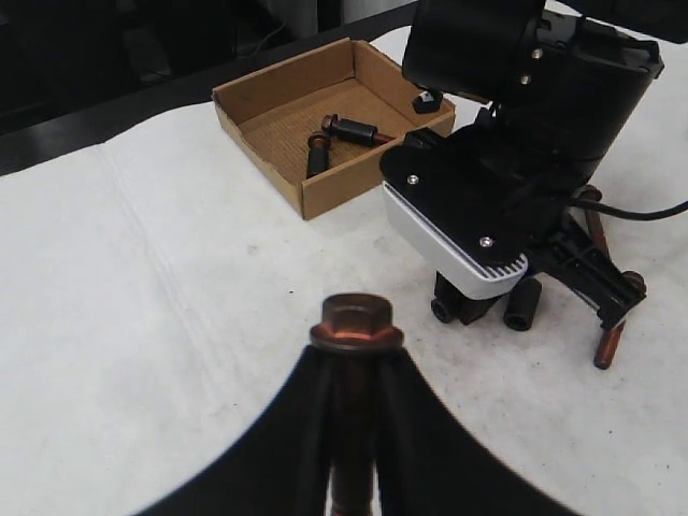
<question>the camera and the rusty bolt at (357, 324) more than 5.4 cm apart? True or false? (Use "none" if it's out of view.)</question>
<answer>true</answer>
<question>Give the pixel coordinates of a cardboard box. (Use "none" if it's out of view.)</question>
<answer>(262, 97)</answer>
